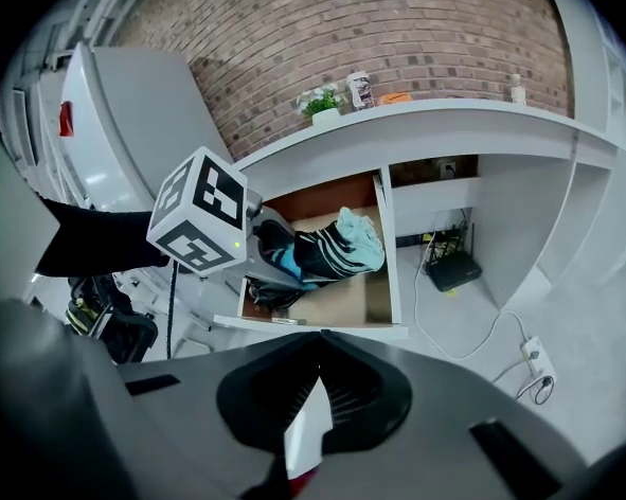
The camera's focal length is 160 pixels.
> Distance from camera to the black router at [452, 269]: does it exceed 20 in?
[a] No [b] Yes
b
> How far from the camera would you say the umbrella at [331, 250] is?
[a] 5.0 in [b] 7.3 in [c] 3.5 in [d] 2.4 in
b
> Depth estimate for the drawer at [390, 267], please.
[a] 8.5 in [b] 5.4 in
a
